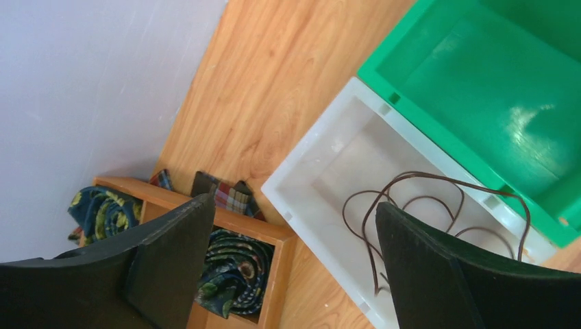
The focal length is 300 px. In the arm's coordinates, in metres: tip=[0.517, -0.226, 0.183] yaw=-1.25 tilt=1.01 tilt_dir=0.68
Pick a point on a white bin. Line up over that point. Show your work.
White bin: pixel (362, 145)
Going straight down, the gripper lands at: (376, 194)
Offset right in the picture: about -0.014 m
Offset up in the picture: about 0.048 m
Picture right, in the arm's axes = (cos(yaw), sin(yaw)) = (cos(-1.25), sin(-1.25)) = (0.315, -0.949)
Picture up, in the arm's axes = (-sin(yaw), cos(yaw)) = (0.949, 0.315)
Move = offset right * picture right + offset up * picture up = -0.014 * (0.315, -0.949) + 0.048 * (0.949, 0.315) = (0.041, 0.028) m
Target = tip + move = (0.517, -0.226) + (0.041, 0.028) = (0.558, -0.198) m
Distance to move = sqrt(0.041^2 + 0.028^2) = 0.050 m
Lined up before moving (within 0.02 m)? 0.050 >= 0.02, so no
